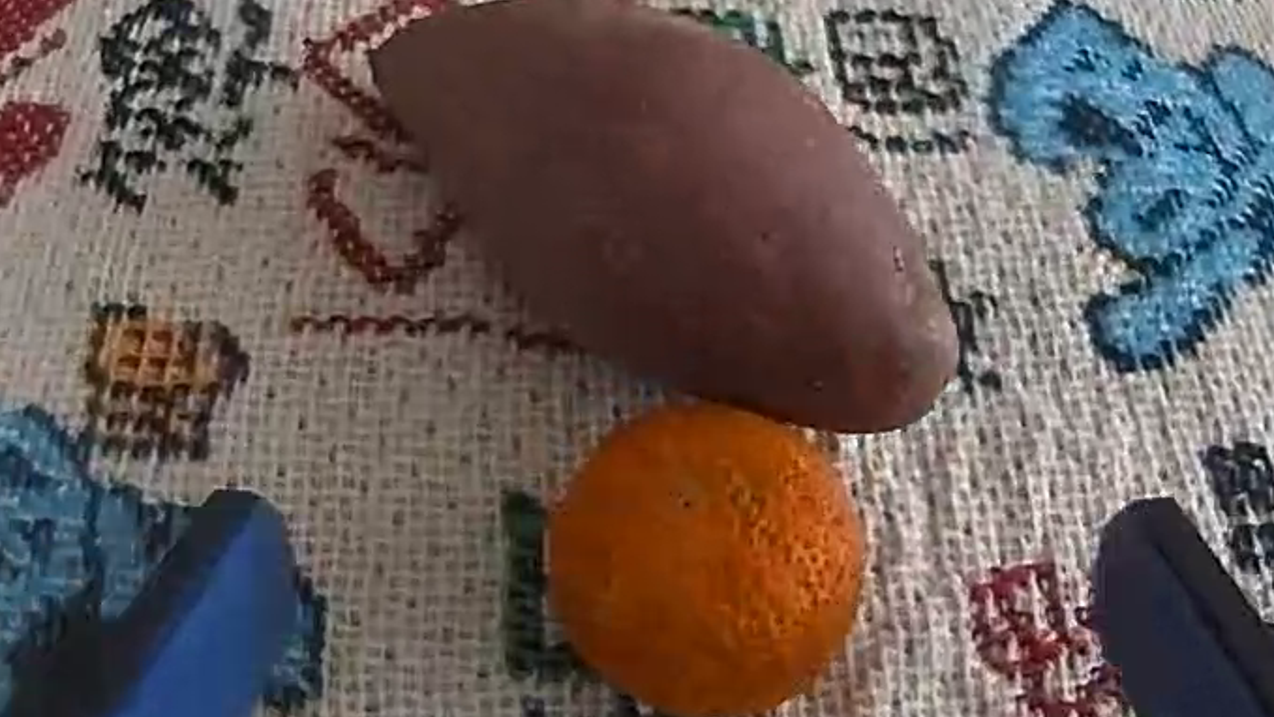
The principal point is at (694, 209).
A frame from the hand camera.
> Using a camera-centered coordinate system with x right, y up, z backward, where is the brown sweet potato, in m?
(-0.002, -0.004, -0.116)
